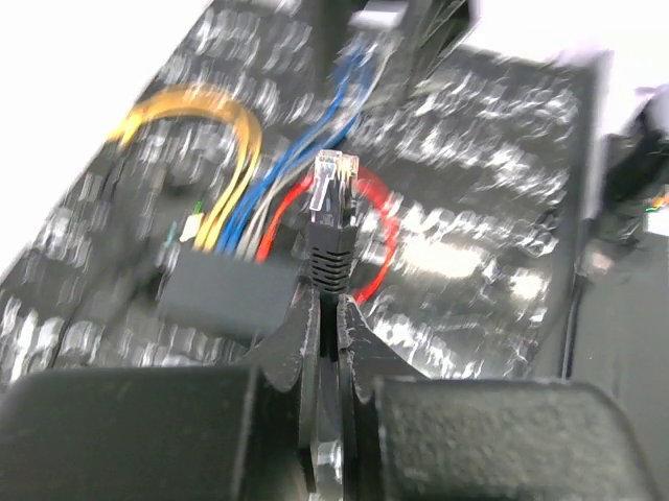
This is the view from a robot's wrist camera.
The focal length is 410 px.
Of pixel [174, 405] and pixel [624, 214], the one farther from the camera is pixel [624, 214].
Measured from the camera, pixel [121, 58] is 24.9 inches away.
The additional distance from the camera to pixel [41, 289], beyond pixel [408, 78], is 11.8 inches.
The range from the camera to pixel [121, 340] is 20.3 inches.
